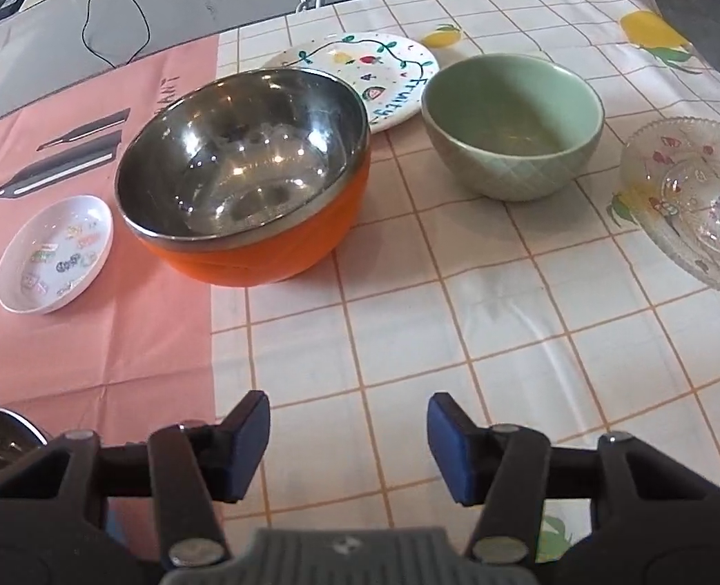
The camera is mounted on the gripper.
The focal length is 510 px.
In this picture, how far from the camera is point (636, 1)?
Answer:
about 0.401 m
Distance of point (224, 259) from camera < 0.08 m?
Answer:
no
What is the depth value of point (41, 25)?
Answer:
about 1.142 m
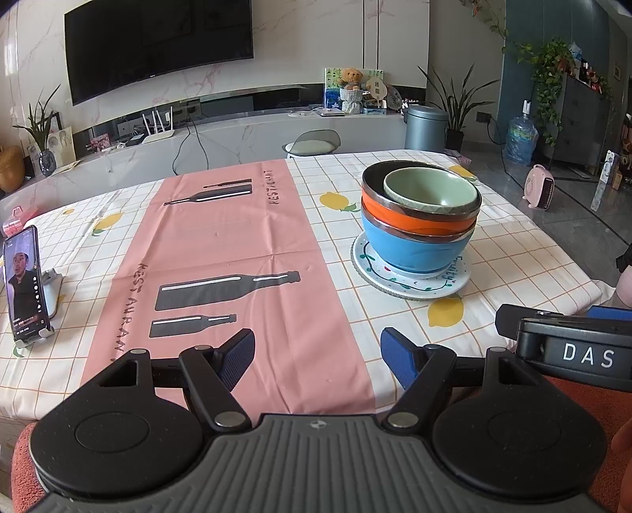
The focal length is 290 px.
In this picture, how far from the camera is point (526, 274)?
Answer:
about 0.325 m
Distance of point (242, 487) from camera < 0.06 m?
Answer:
yes
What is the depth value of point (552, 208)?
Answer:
about 1.326 m
